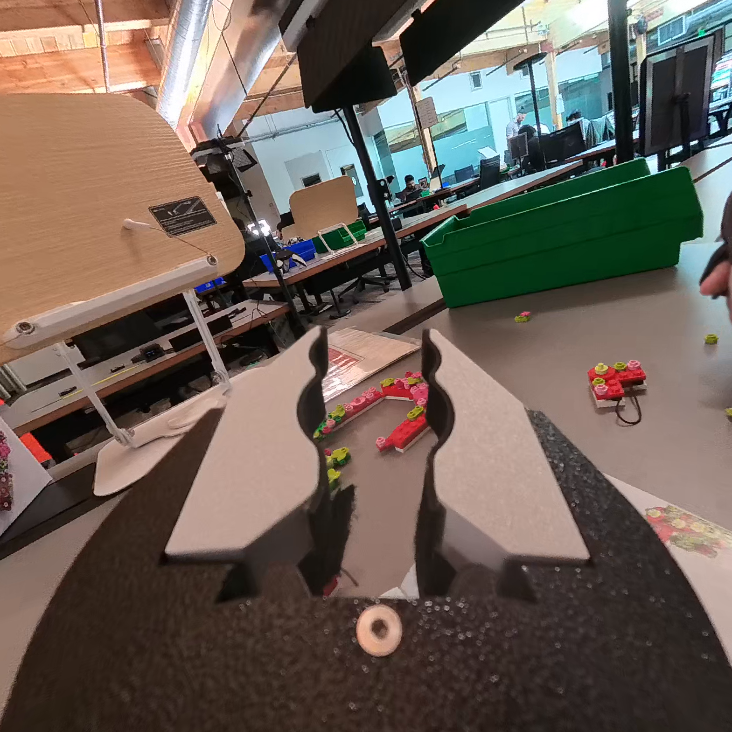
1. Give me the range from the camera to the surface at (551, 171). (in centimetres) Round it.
257 cm
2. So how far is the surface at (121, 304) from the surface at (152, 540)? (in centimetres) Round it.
39 cm
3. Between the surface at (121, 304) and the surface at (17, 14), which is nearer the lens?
the surface at (121, 304)
